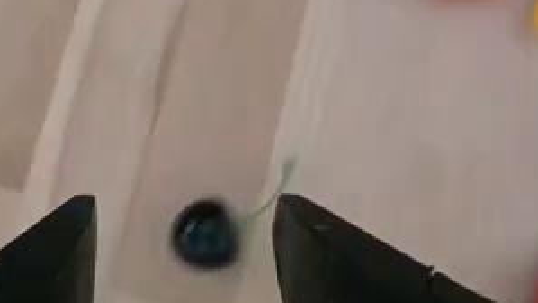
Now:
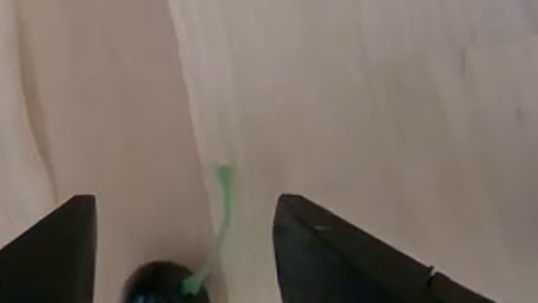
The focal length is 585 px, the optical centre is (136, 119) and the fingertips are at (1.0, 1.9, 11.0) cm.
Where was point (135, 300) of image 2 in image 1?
[193, 218]
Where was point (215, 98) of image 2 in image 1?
[301, 116]
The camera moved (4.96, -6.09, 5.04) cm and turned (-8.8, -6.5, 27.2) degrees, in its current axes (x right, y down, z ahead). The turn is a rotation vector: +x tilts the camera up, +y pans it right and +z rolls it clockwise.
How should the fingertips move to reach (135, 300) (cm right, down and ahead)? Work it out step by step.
In image 1: (193, 218)
Lens distortion: small
Corrected for the turn = (193, 218) rotated by (8.8, 6.5, -27.2) degrees = (276, 79)
Disparity in y = 79 - 300 = -221 px
Pixels from centre = 79 - 119 = -40 px
Depth = (focal length * move down - pixels from centre * move ahead) / disparity = (585 * (-6.09) - (-40) * 5.04) / (-221) = (-3562.65 - (-201.6)) / (-221) = -3361.05 / (-221) = 15.2 cm
Right of the camera = (x - centre x) * depth / focal length = (135 - 136) * 15.2 / 585 = 0.0 cm
Down from the camera = (y - centre y) * depth / focal length = (300 - 119) * 15.2 / 585 = 4.7 cm
Offset = (right, down, depth) - fingertips = (0.0, 4.7, 15.2) - (1.0, 1.9, 11.0) = (-1.0, 2.8, 4.2) cm
Is that point where the fingertips would close? no
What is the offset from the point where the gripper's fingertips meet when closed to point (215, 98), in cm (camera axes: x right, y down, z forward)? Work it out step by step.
In image 1: (301, 116)
Lens distortion: small
Corrected for the turn = (301, 116) rotated by (8.8, 6.5, -27.2) degrees = (335, -70)
Disparity in y = -70 - 98 = -168 px
Pixels from centre = -70 - 119 = -189 px
Depth = (focal length * move down - pixels from centre * move ahead) / disparity = (585 * (-6.09) - (-189) * 5.04) / (-168) = (-3562.65 - (-952.56)) / (-168) = -2610.09 / (-168) = 15.5 cm
Right of the camera = (x - centre x) * depth / focal length = (215 - 136) * 15.5 / 585 = 2.1 cm
Down from the camera = (y - centre y) * depth / focal length = (98 - 119) * 15.5 / 585 = -0.6 cm
Offset = (right, down, depth) - fingertips = (2.1, -0.6, 15.5) - (1.0, 1.9, 11.0) = (1.1, -2.5, 4.5) cm
Is that point where the fingertips would close? no
